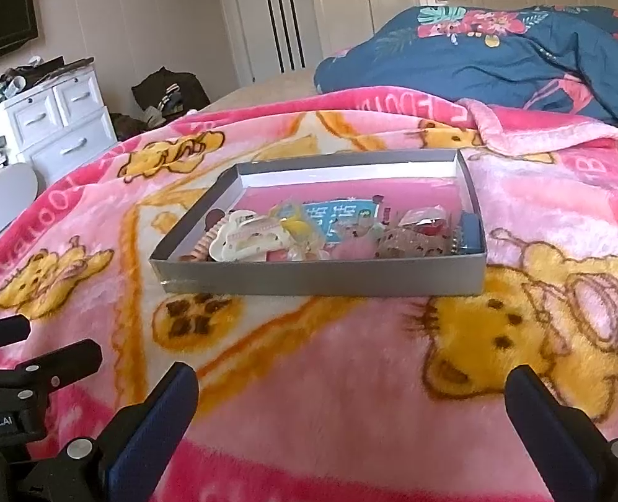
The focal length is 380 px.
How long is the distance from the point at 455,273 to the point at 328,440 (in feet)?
0.509

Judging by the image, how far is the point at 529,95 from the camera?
1.889ft

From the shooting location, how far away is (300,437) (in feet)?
0.674

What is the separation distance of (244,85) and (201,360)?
12.025ft

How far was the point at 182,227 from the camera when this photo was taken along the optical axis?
40.8cm

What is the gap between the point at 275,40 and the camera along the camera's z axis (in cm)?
313.5

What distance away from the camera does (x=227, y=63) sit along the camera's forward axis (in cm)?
320.1

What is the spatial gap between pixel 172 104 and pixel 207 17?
1.347 meters

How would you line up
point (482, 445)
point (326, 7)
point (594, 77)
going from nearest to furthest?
point (482, 445), point (594, 77), point (326, 7)

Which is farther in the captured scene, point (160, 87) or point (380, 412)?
point (160, 87)

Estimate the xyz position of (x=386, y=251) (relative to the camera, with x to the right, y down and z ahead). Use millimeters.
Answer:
(60, 1, 292)

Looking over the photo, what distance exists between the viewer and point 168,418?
91mm

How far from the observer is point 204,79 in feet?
9.506

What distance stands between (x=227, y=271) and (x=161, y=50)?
268.2cm

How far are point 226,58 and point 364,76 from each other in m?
2.996

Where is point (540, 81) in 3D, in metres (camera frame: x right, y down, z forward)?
(0.413, -0.319, 0.554)

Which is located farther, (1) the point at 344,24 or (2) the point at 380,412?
(1) the point at 344,24

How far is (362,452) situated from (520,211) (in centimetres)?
29.3

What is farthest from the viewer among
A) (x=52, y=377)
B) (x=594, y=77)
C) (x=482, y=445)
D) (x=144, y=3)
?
(x=144, y=3)

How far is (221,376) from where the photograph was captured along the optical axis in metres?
0.259

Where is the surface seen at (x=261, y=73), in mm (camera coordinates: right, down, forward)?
(-492, -1702, 3374)

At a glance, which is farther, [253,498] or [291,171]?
[291,171]

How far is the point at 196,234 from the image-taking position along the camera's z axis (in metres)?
0.427
